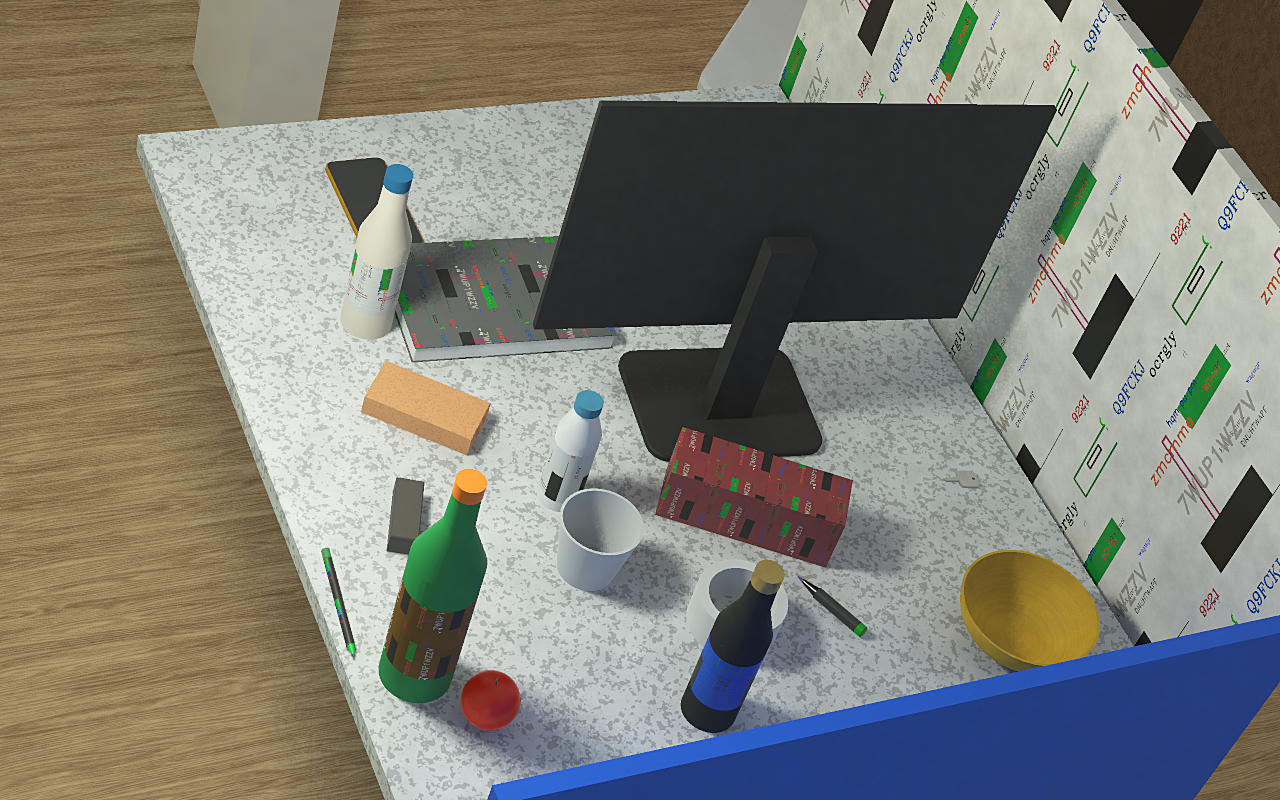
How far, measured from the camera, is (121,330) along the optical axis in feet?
11.58

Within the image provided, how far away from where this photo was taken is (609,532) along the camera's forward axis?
2.54m

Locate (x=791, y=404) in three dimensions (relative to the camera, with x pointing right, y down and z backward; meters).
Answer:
(0.179, 0.005, -2.771)

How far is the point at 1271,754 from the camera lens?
3.51 m

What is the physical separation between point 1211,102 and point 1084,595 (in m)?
1.40

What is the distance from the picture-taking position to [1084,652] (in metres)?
2.56

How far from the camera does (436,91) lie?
13.432 ft

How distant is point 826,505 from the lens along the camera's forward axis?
8.468 feet

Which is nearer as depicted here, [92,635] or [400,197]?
[400,197]

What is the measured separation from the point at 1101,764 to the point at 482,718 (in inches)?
25.55

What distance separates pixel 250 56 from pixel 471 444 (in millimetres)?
1302

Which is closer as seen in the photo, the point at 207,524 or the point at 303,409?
the point at 303,409

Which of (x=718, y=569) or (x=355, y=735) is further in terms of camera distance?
(x=355, y=735)

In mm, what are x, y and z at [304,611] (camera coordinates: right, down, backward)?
(-467, 294, -3254)

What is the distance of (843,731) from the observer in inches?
84.34

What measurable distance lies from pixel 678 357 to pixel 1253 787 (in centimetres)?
126.1

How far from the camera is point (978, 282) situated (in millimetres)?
2853
